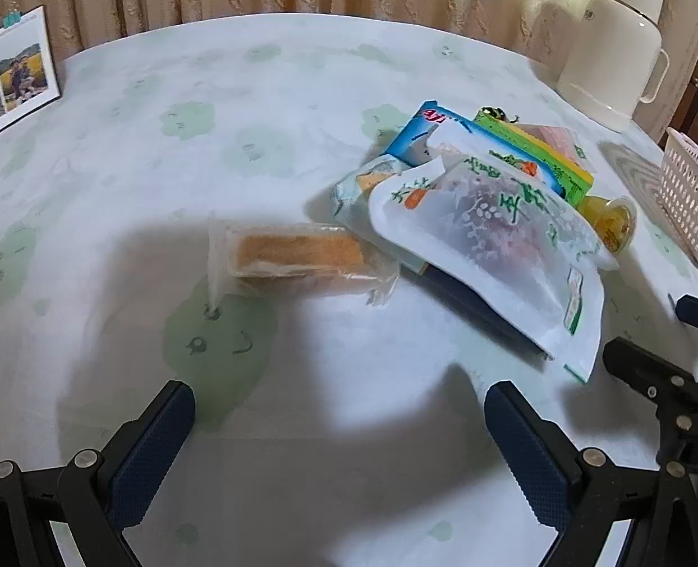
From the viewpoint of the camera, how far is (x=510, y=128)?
191mm

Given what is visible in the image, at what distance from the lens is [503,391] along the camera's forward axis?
0.099 meters

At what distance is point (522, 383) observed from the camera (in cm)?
12.5

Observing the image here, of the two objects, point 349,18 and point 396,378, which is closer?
point 396,378

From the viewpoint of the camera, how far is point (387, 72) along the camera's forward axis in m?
0.304

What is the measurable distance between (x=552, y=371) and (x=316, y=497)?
0.358 feet

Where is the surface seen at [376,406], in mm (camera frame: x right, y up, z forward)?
(10, -43, 116)

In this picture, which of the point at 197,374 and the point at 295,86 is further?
the point at 295,86

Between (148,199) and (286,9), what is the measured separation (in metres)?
0.776

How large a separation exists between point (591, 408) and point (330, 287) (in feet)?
0.429

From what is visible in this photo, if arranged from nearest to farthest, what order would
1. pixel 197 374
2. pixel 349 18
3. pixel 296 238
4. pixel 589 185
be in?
1. pixel 197 374
2. pixel 296 238
3. pixel 589 185
4. pixel 349 18

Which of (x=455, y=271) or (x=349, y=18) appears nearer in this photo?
(x=455, y=271)

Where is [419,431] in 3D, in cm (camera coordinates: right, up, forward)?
(2.5, -5.2, 11.2)

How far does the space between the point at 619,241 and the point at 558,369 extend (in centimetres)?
10.0

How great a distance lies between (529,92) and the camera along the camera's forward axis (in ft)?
1.122

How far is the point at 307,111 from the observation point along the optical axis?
0.233 m

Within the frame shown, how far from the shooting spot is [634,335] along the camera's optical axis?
0.472ft

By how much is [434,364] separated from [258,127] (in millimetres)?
190

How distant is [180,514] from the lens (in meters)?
0.085

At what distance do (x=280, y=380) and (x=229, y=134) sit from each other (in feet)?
0.566

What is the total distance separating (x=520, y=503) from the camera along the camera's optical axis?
0.096 metres

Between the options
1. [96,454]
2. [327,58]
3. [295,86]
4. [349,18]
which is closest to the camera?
[96,454]

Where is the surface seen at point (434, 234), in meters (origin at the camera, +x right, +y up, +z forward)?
(0.030, 0.017, 0.118)
